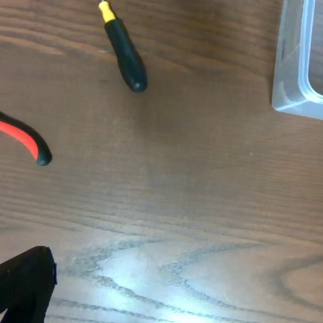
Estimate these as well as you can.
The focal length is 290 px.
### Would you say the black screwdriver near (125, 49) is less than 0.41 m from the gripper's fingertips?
Yes.

